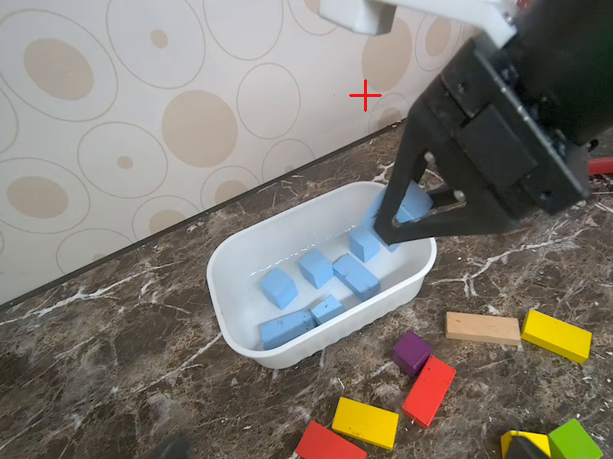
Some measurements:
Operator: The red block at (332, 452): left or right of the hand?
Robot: Left.
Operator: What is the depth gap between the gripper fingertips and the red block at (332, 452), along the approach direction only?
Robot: 12.5 cm.
